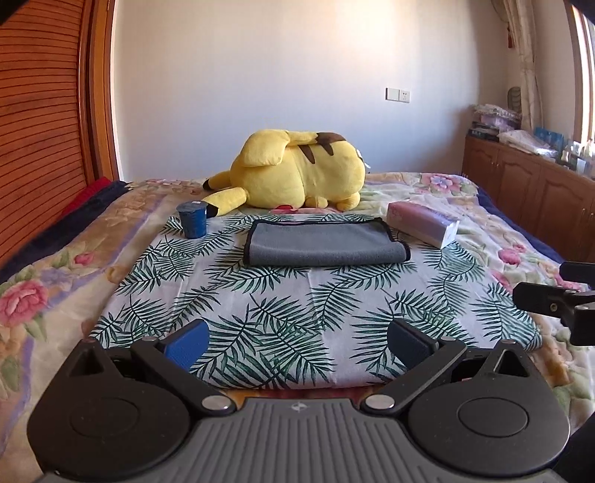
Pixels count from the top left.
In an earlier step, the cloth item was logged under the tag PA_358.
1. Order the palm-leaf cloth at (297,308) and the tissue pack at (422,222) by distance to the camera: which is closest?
palm-leaf cloth
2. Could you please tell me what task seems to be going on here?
Folding or arranging a towel
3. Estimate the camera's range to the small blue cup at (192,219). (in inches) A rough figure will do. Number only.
20
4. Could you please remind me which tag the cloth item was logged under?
PA_358
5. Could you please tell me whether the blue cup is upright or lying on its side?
The blue cup is standing upright.
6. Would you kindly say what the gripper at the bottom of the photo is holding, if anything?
The gripper does not appear to be holding anything.
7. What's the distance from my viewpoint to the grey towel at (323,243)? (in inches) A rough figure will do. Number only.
19
